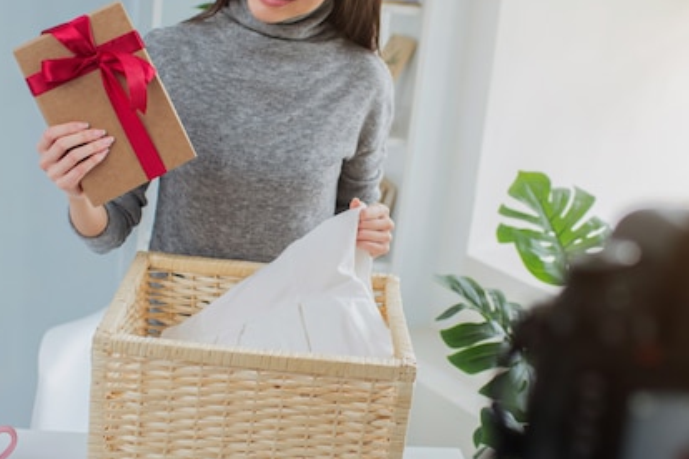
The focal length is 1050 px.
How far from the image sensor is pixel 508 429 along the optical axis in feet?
0.68

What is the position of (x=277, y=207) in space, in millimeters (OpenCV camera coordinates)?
(-90, -30, 1418)

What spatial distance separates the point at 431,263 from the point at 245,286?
1699mm

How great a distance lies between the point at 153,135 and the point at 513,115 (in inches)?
63.3

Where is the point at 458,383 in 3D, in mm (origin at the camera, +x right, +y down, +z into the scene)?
(274, 369, 2530)

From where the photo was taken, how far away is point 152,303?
124 centimetres

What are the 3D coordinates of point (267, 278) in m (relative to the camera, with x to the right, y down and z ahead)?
(-0.08, 0.05, 1.11)

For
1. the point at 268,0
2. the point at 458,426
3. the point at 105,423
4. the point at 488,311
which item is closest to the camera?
the point at 105,423

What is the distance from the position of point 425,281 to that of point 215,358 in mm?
1897

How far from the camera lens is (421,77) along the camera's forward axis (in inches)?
99.0

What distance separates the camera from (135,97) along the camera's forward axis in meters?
1.06

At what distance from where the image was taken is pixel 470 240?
8.66ft

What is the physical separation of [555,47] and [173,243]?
1404mm

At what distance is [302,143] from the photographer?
4.64ft

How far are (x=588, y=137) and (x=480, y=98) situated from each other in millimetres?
298

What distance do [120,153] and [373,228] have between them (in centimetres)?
31

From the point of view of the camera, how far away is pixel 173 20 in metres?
2.54

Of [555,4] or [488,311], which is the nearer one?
[488,311]

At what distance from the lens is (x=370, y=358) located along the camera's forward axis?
942 mm

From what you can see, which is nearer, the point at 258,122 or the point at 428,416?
the point at 258,122

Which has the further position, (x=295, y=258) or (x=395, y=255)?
(x=395, y=255)

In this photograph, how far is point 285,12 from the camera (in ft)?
4.35

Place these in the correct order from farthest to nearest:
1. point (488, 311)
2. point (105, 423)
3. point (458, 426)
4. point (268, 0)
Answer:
point (458, 426)
point (488, 311)
point (268, 0)
point (105, 423)
